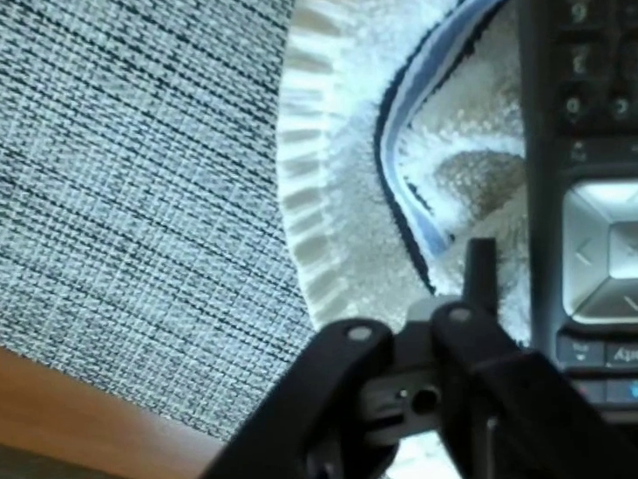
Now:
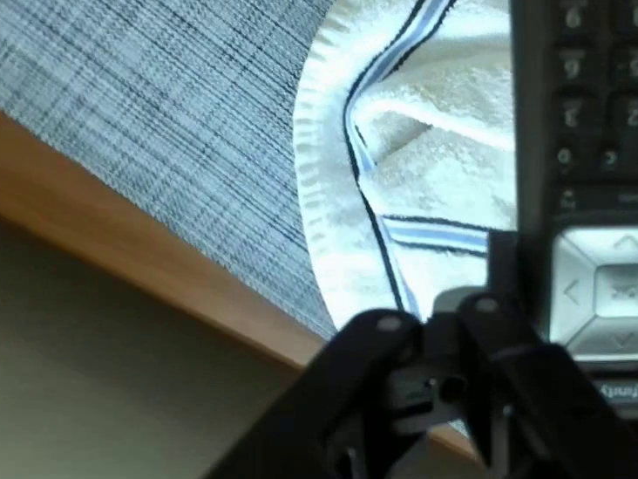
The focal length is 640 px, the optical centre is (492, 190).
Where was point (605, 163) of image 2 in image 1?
moved
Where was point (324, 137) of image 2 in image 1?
[347, 211]
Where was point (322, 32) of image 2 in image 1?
[307, 9]
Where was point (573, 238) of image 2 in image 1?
moved
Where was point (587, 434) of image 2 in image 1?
on the gripper
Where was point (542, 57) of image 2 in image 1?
moved
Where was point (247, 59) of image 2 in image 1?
[164, 67]
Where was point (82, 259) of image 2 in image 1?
out of view
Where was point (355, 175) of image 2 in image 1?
[413, 261]
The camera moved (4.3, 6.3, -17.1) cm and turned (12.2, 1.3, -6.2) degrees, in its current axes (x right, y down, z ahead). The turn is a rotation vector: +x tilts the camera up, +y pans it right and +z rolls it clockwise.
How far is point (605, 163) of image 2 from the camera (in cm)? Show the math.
In image 1: it moved, so can't triangulate
Estimated depth ≈ 13.4 cm
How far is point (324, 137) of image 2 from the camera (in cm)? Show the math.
In image 1: (347, 211)
Lens distortion: small
With the camera's turn undone = (347, 211) rotated by (-12.2, -1.3, 6.2) degrees = (318, 333)
Disparity in y = 333 - 137 = 196 px
Pixels from centre = 333 - 190 = 143 px
Depth = (focal length × move down - pixels from centre × move ahead) / disparity = (640 × 6.3 - 143 × (-17.1)) / 196 = (4032 - (-2445.3)) / 196 = 6477.3 / 196 = 33.0 cm
